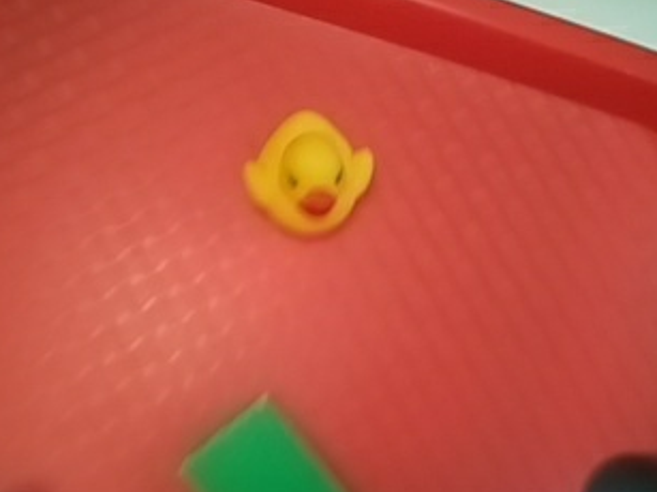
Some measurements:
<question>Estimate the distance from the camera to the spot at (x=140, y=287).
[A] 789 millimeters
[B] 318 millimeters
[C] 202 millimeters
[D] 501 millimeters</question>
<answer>C</answer>
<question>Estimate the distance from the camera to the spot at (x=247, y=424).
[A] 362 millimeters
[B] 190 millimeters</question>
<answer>B</answer>
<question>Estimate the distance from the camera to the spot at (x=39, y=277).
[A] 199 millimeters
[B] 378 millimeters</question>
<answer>A</answer>
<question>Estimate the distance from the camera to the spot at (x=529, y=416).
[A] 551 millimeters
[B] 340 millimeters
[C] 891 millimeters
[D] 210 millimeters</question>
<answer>D</answer>
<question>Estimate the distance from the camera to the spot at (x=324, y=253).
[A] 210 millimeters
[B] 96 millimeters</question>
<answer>A</answer>
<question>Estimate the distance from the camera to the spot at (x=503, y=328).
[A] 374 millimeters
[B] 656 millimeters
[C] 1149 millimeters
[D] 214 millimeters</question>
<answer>D</answer>
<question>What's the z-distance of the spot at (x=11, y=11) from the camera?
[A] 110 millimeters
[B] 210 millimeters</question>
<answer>B</answer>
